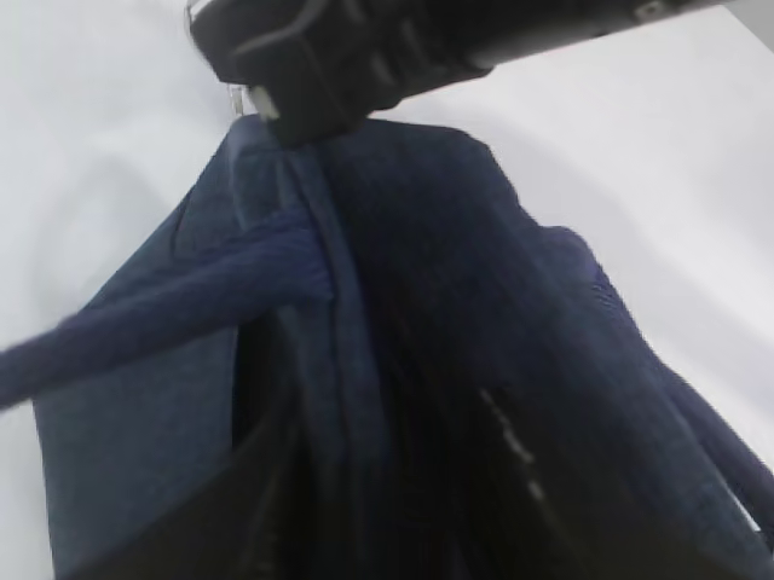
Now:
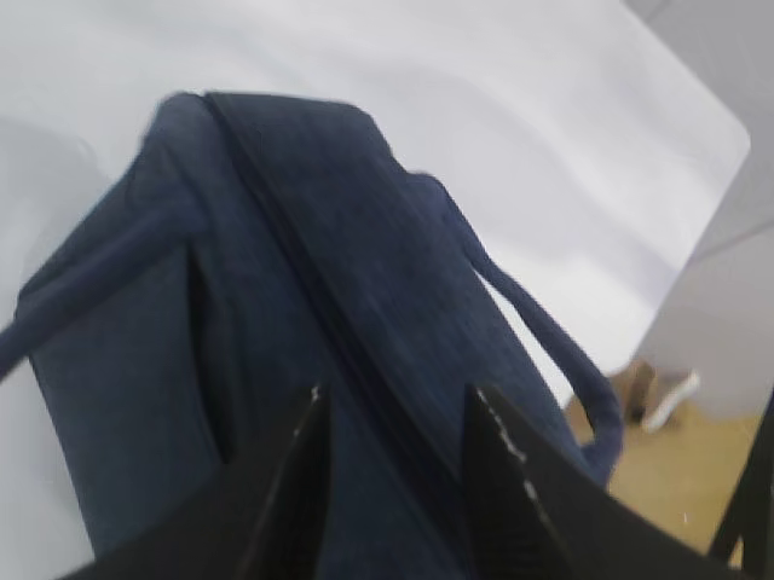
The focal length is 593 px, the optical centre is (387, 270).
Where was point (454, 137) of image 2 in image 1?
[570, 197]
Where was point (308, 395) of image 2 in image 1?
on the gripper
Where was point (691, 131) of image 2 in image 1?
out of view
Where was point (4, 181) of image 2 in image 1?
[46, 211]
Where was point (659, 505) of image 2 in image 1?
out of view
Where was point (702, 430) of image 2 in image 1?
out of view
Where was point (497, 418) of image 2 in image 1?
on the gripper
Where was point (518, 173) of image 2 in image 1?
[649, 245]
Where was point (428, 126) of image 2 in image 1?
[540, 182]
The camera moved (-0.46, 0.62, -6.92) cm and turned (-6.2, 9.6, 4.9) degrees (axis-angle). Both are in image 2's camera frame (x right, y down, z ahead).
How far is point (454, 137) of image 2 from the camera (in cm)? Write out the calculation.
In image 1: (570, 197)
Lens distortion: small
Without the rotation = (570, 197) rotated by (6.2, -9.6, -4.9) degrees = (459, 123)
Shift in y = 123 − 137 = -14 px
Pixels from centre = 123 − 270 = -147 px
Depth = (focal length × move down − pixels from centre × move ahead) / shift = (593 × 0.62 − (-147) × (-6.92)) / (-14) = (367.66 − 1017.24) / (-14) = -649.58 / (-14) = 46.4 cm
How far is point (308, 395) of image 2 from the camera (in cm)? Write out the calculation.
In image 1: it moves with the camera, so can't triangulate
Depth ≈ 10.9 cm
